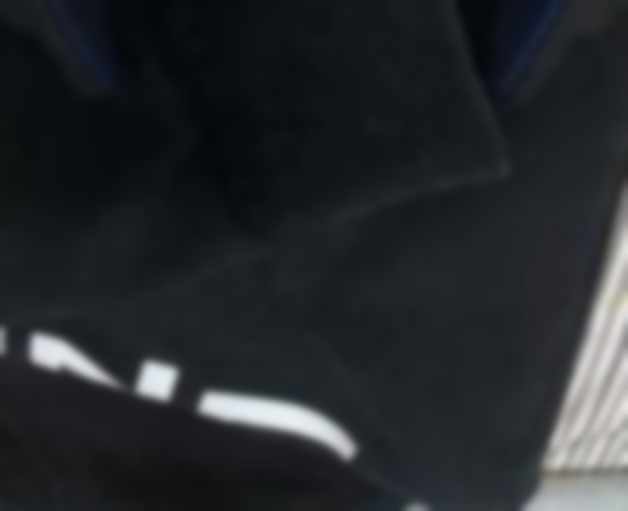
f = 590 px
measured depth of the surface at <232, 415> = 20 cm.
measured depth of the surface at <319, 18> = 10 cm.
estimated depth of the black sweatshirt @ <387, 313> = 15 cm.
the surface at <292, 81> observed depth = 11 cm.
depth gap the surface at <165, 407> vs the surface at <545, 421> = 4 cm.
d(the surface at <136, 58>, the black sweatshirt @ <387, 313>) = 9 cm.
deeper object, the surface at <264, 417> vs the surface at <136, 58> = The surface at <264, 417>.
